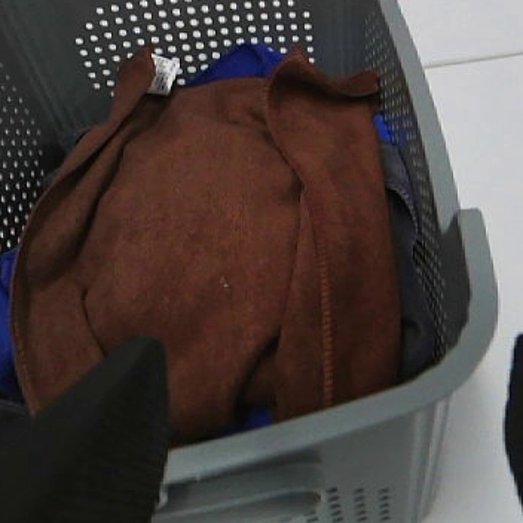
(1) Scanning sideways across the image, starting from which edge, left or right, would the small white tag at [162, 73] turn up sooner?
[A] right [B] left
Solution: [B]
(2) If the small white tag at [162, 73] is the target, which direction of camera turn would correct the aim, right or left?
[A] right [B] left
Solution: [B]
